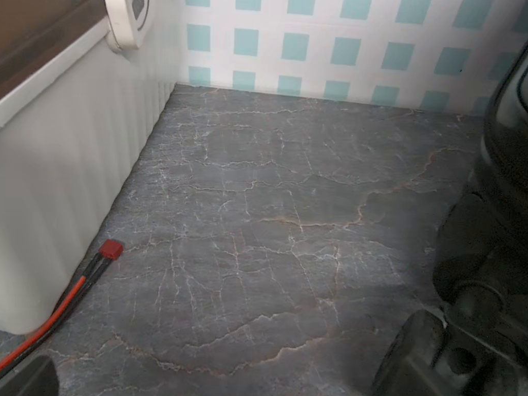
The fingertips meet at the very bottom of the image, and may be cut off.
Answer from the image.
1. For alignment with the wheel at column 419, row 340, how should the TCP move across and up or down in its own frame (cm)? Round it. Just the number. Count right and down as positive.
10, 5
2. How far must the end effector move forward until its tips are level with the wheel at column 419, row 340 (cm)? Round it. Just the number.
5
